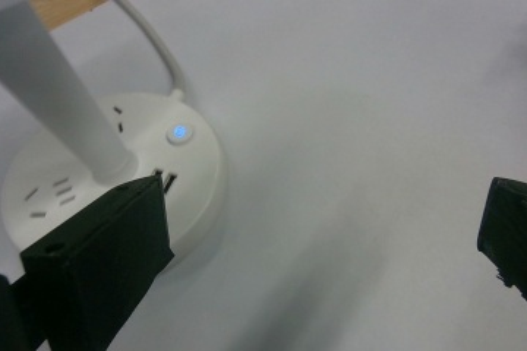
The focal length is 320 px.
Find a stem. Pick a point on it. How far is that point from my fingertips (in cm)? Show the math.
Where the fingertips would meet: at (319, 196), depth ≈ 11.4 cm
Stem: at (56, 94), depth ≈ 11.8 cm
Ahead = object depth − fingertip depth = 11.8 − 11.4 = 0.4 cm
Right of the fingertips ≈ -9.8 cm
Down from the fingertips ≈ -3.8 cm
Total distance = √(ahead² + right² + down²) = √(0.4² + (-9.8)² + (-3.8)²) = 10.5 cm
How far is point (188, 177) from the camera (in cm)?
17.8
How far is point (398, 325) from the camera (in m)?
0.174
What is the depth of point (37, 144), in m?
0.181
